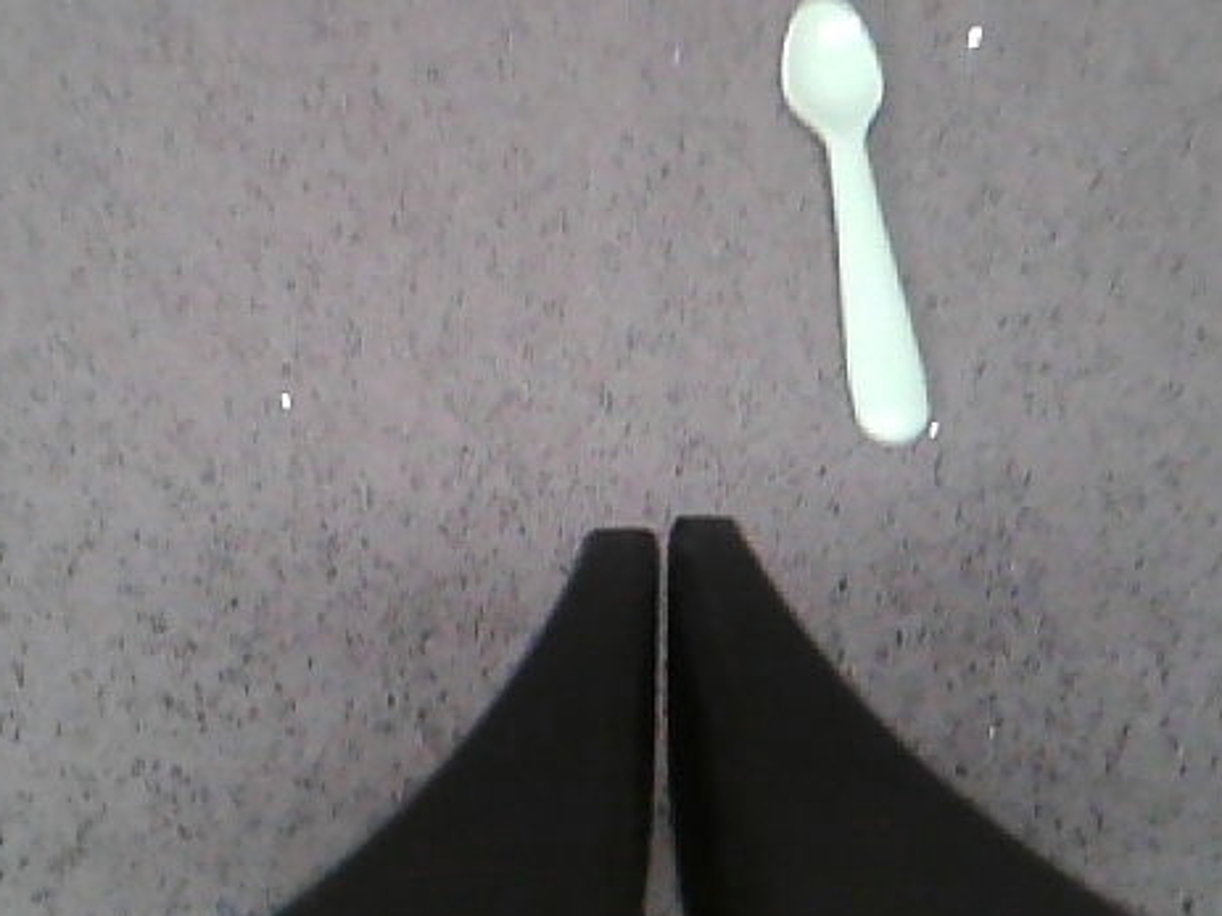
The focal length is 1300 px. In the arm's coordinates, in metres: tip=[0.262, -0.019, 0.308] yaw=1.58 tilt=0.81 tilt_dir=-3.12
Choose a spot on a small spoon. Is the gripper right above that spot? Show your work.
Small spoon: pixel (832, 75)
Spot straight below the gripper: (648, 782)
Error right in the image ~ 0.061 m
Error up in the image ~ 0.218 m
Image right, in the arm's axes = (cos(yaw), sin(yaw)) = (cos(1.58), sin(1.58)) = (-0.009, 1.000)
Image up, in the arm's axes = (-sin(yaw), cos(yaw)) = (-1.000, -0.009)
Move = error right * image right + error up * image up = 0.061 * (-0.009, 1.000) + 0.218 * (-1.000, -0.009) = (-0.219, 0.059) m
New position = tip + move = (0.262, -0.019) + (-0.219, 0.059) = (0.043, 0.040) m
Length of the move = sqrt((-0.219)**2 + 0.059**2) = 0.227 m
Lined up (within 0.02 m)? 0.227 >= 0.02, so no
